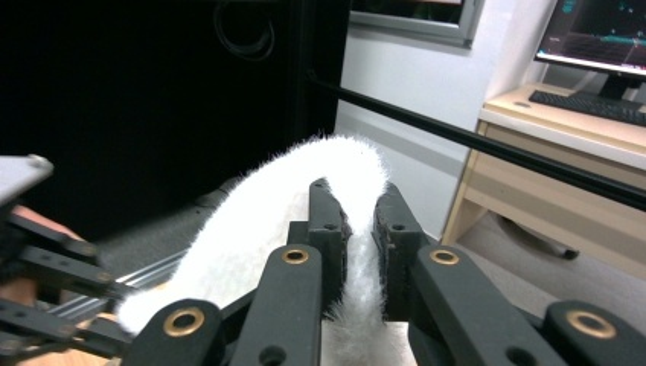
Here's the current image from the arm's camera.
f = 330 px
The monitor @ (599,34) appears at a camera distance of 120.8 cm.
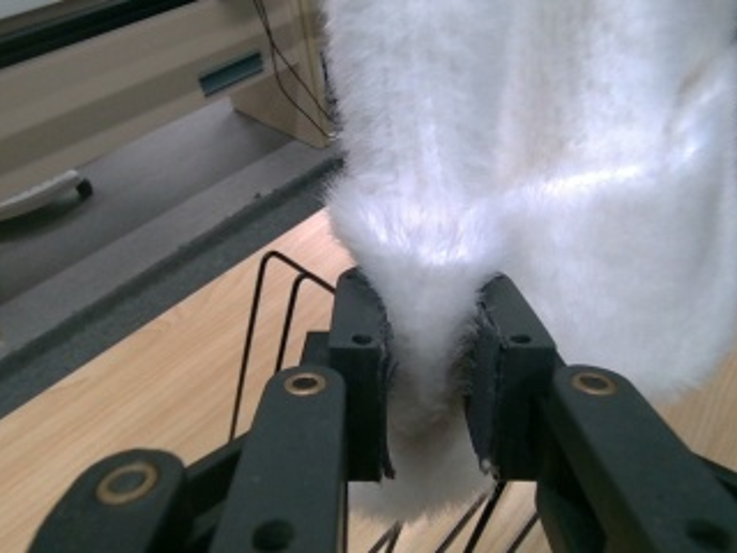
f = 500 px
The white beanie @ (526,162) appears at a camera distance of 9.7 cm.
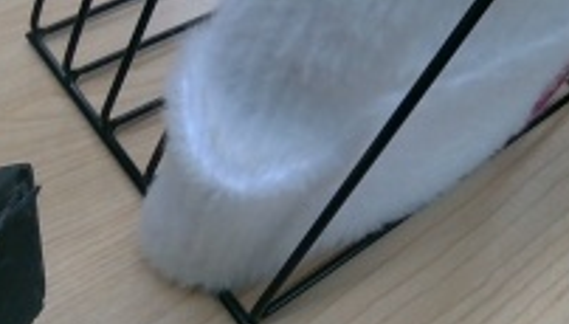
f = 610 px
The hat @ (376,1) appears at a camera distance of 12.8 cm.
